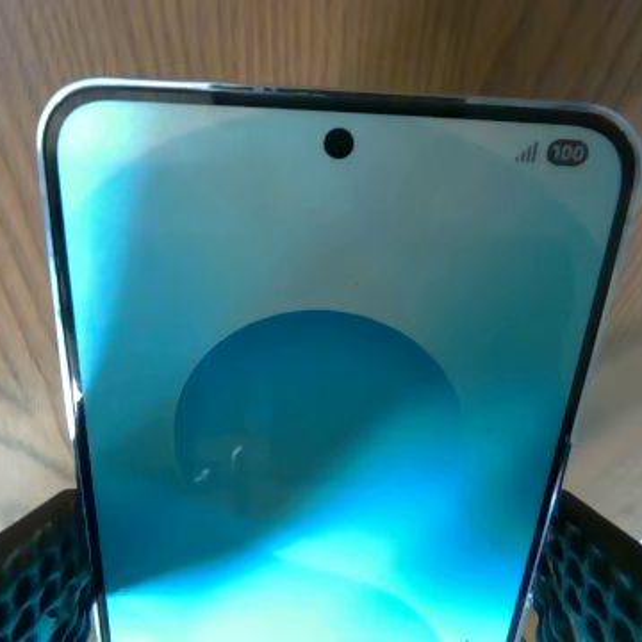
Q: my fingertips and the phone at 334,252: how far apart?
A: 0.048 meters
